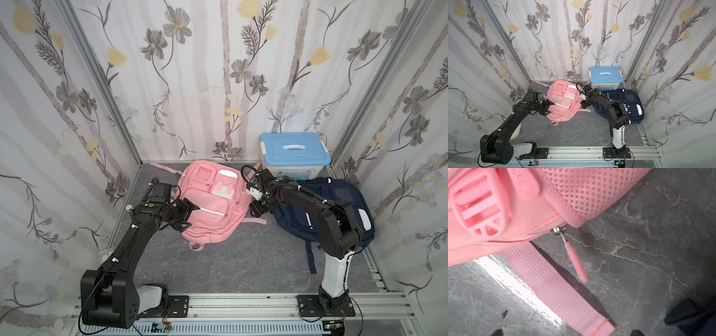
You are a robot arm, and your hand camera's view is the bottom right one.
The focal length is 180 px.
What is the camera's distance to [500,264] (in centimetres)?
15.1

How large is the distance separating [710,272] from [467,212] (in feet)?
0.595

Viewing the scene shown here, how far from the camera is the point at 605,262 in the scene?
0.498 ft

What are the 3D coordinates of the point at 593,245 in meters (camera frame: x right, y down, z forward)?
(0.009, -0.005, 0.148)

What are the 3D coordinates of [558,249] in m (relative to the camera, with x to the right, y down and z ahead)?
(-0.021, -0.002, 0.149)

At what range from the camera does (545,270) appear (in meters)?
0.151

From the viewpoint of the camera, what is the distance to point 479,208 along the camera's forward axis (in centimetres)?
10.0

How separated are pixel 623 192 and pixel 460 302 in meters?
0.167

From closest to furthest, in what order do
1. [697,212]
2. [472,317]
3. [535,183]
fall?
[535,183] → [697,212] → [472,317]

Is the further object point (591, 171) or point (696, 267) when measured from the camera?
point (696, 267)

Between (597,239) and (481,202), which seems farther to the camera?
(597,239)

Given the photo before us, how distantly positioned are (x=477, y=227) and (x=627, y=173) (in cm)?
9.3

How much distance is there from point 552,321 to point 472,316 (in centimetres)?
7.8

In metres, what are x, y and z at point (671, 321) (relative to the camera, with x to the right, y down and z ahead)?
(0.070, 0.051, 0.156)

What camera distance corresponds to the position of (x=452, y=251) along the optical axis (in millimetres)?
119

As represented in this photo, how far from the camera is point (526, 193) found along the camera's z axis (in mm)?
93

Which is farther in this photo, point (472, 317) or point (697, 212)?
point (472, 317)

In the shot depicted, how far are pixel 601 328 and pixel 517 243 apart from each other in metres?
0.101

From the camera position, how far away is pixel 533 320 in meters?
0.164

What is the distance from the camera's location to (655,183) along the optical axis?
0.138 metres

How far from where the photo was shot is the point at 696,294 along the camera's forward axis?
159 mm

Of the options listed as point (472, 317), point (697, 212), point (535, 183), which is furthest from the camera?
point (472, 317)

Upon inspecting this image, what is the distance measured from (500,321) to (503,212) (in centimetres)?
10.9
